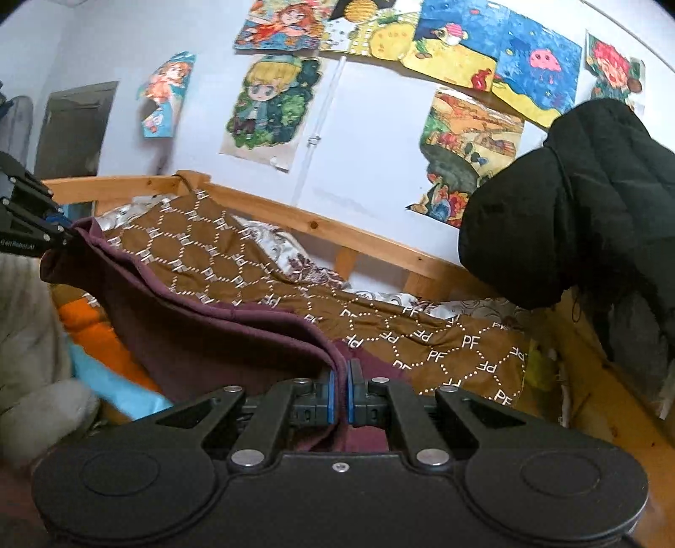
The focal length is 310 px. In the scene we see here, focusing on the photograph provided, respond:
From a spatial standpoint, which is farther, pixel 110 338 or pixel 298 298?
pixel 298 298

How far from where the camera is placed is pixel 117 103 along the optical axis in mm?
917

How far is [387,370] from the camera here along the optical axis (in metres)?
0.524

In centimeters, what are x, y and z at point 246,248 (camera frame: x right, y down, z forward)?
(-23.0, -10.1, 73.6)

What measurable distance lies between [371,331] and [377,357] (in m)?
0.067

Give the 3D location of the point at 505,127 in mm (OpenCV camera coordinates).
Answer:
(444, -439, 683)

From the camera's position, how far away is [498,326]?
1.809 ft

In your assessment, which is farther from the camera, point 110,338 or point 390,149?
point 390,149

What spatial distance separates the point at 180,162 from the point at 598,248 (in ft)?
3.799

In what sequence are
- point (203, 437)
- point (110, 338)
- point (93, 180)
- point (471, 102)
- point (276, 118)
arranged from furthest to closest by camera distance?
point (276, 118) > point (471, 102) > point (93, 180) > point (110, 338) > point (203, 437)

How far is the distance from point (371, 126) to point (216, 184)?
506 millimetres

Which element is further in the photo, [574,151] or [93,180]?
[93,180]

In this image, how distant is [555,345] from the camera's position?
1.848 feet

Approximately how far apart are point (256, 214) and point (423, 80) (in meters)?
0.601

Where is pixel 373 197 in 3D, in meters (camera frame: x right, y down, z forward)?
(0.087, -0.251, 0.826)

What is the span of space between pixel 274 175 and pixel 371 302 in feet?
1.605

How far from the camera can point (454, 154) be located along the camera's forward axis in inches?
29.14

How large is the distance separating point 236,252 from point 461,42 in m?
0.844

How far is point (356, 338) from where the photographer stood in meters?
0.588

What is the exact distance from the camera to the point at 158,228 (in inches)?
23.25

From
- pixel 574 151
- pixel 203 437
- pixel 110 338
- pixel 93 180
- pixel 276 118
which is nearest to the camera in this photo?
pixel 203 437

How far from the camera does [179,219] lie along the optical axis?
2.082 feet

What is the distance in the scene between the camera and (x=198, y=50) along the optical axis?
2.613ft
